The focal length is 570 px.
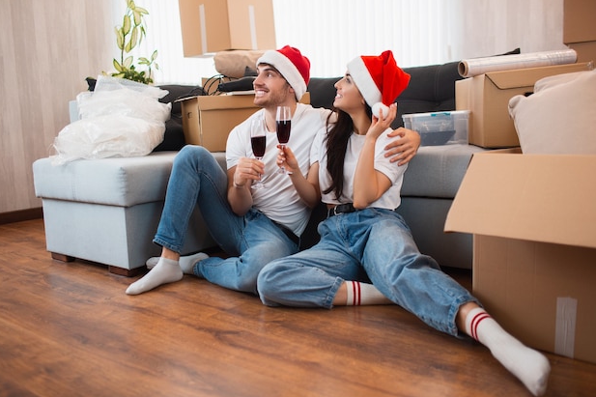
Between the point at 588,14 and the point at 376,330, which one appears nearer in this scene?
the point at 376,330

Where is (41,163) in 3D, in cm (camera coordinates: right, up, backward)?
(-113, 15, -253)

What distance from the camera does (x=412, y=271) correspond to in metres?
1.55

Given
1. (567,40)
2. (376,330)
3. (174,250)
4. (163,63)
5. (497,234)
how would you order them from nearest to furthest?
(497,234), (376,330), (174,250), (567,40), (163,63)

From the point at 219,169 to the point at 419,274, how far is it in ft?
2.92

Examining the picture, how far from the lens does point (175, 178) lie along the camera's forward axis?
2.04 m

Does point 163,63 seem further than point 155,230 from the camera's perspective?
Yes

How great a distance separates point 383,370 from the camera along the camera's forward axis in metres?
1.34

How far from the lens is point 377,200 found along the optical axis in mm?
1859

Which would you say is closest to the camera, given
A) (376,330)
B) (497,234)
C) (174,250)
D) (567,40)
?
(497,234)

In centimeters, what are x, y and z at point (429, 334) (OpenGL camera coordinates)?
(35, -37, -155)

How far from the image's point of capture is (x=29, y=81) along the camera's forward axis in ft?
12.5

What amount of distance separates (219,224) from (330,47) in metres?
1.81

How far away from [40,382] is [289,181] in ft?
3.40

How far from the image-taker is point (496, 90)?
2.06 metres

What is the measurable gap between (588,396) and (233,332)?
2.94 ft

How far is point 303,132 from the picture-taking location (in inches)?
80.8

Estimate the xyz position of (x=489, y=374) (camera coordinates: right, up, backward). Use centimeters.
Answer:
(43, -40, -130)

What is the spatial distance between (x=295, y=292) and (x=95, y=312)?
0.66m

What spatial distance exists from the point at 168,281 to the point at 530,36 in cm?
212

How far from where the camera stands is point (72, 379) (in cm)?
137

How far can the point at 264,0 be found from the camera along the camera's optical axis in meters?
3.41

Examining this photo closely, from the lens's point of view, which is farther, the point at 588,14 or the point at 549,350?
the point at 588,14
